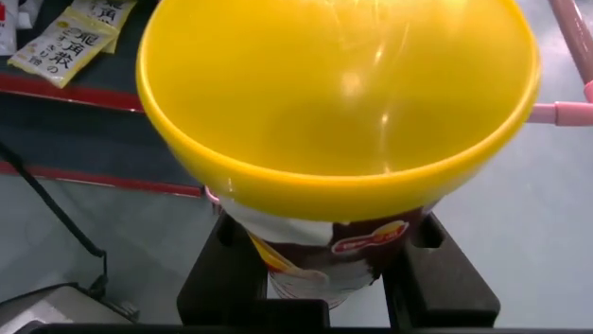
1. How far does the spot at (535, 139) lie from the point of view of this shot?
164.6 cm
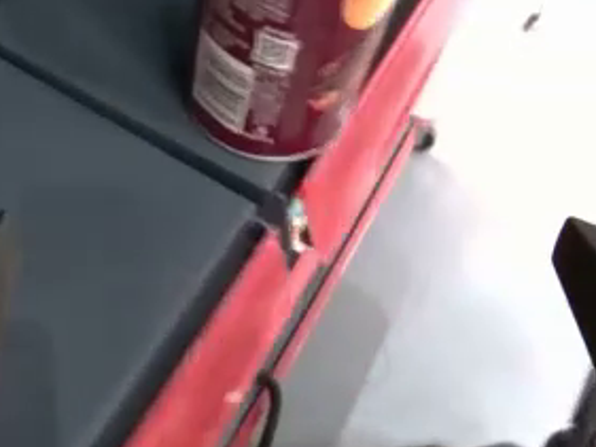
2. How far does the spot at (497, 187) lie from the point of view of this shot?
153.3 cm
